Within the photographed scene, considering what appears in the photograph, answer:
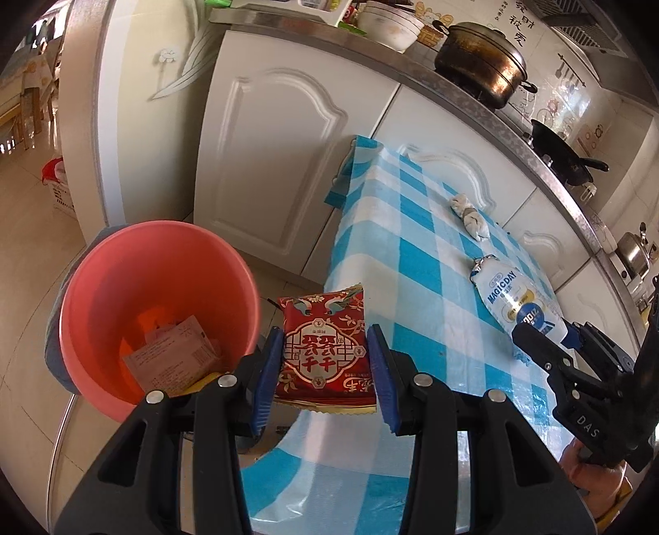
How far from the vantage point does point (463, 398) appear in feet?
0.222

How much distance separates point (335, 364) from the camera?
0.343 feet

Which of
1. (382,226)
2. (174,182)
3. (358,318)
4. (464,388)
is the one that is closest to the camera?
(358,318)

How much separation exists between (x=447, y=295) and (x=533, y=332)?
0.375 ft

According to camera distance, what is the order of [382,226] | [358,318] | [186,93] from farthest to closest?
[186,93] → [382,226] → [358,318]

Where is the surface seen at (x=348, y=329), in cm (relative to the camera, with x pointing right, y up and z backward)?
(1.1, -2.8, -11.4)

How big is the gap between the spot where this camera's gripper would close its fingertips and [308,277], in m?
0.691

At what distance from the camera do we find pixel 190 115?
1.756ft

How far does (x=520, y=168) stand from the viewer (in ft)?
1.381

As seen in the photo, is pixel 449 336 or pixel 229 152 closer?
pixel 449 336

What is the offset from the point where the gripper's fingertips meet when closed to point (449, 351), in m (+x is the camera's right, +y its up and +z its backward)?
(0.106, -0.036, -0.057)

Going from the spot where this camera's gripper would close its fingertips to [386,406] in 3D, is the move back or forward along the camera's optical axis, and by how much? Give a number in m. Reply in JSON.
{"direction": "back", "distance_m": 0.055}

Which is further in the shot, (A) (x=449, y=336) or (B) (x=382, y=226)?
(B) (x=382, y=226)

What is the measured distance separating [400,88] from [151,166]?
620 mm

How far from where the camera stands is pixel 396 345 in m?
0.170

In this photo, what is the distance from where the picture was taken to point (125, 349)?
0.931 feet

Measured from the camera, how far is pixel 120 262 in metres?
0.230

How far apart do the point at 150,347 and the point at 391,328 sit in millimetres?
334

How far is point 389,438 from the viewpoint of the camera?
4.83 inches

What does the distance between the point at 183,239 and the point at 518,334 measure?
1.130 feet

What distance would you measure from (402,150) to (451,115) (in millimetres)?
136

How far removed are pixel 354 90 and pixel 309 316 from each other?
0.483 metres

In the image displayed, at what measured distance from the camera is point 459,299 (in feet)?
0.784

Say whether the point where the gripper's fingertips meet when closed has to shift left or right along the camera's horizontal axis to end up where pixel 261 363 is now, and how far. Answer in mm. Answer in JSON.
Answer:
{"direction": "left", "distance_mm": 24}

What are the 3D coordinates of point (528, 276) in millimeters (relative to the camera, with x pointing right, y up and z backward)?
(445, -18, -422)

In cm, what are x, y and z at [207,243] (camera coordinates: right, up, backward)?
(-13.8, 3.0, -27.2)

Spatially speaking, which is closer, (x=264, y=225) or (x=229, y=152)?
(x=229, y=152)
